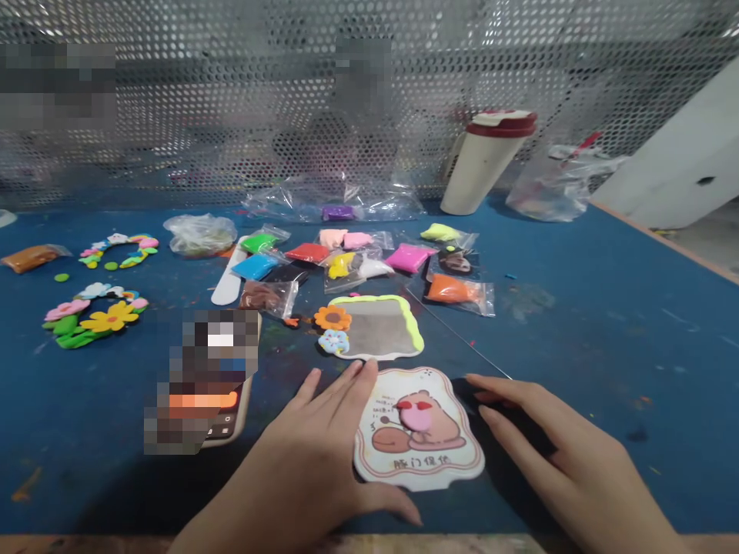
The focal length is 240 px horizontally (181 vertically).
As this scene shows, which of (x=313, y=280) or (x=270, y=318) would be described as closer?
(x=270, y=318)

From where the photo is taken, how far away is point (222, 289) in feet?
1.014

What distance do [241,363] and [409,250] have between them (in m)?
0.298

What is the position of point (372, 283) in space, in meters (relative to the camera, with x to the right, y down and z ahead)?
(0.003, 0.013, 0.346)

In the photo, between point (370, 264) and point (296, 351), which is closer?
point (296, 351)

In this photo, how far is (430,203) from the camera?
1.725 ft

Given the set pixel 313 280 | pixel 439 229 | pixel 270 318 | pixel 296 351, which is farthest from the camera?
pixel 439 229

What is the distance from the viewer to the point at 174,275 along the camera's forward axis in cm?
33.2

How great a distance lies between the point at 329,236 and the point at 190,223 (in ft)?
0.736

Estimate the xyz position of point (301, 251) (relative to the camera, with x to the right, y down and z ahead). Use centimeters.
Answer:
(-10.3, -5.2, 35.6)

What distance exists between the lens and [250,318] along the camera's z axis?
0.913 ft

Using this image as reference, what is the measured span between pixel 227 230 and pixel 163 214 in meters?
0.226

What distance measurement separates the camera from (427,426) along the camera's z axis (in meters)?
0.212

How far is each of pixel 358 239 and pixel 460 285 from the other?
0.581ft

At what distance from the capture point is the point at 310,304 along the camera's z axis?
30.9cm

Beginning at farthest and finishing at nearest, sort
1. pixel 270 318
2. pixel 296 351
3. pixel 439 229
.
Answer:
pixel 439 229
pixel 270 318
pixel 296 351

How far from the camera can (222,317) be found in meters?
0.279

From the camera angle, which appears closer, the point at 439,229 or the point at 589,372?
the point at 589,372

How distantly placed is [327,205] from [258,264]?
0.745 ft

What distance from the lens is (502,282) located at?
0.369 meters

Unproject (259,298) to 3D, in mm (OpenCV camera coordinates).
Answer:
(-133, 35, 280)

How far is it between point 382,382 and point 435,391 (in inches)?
1.91

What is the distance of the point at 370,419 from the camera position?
8.34 inches
